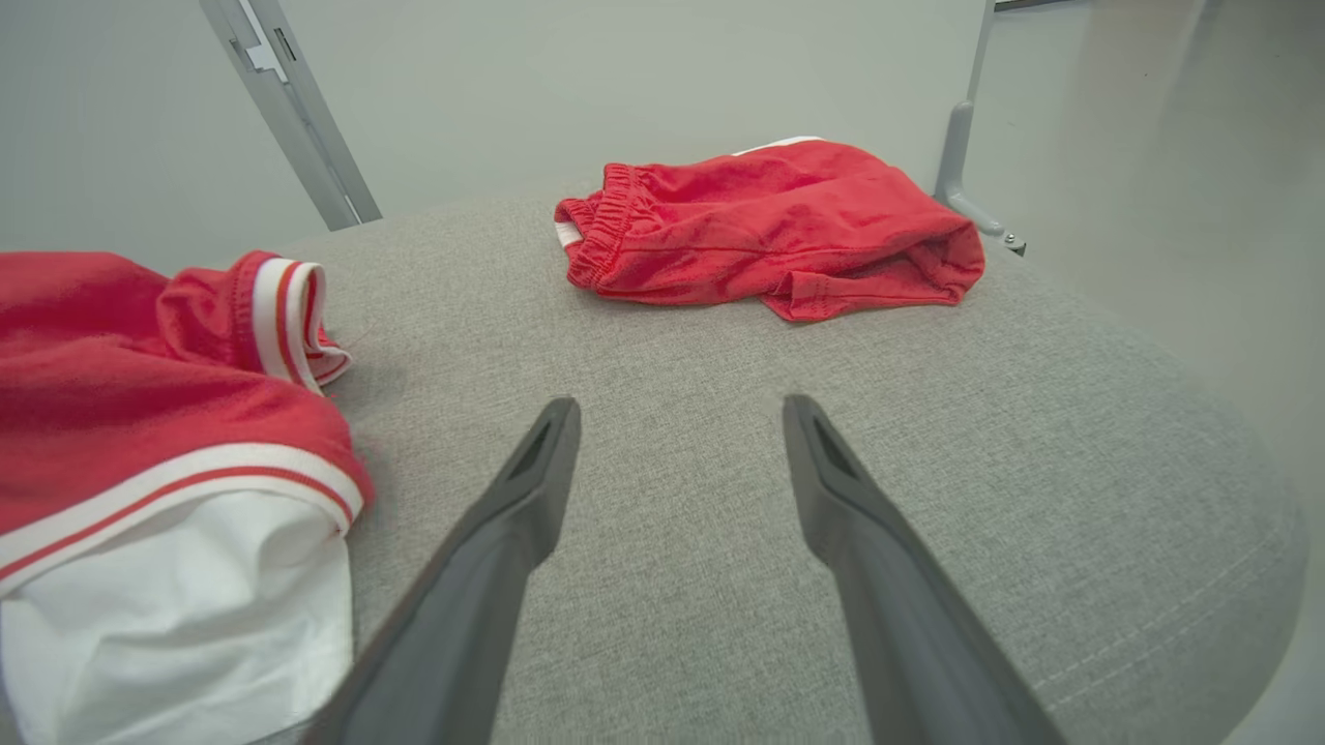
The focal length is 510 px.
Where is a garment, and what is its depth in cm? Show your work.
Pixel: (793, 224)
Endpoints: (570, 256), (952, 212)
Apparent size = sqrt((952 - 570)^2 + (256 - 212)^2) = 385 px
True size: about 18.6 cm
Distance = focal length * true size / apparent size = 510 * 18.6 / 385 = 24.6 cm
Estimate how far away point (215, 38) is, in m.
0.52
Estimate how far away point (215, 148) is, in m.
0.57
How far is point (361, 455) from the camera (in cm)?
21.2
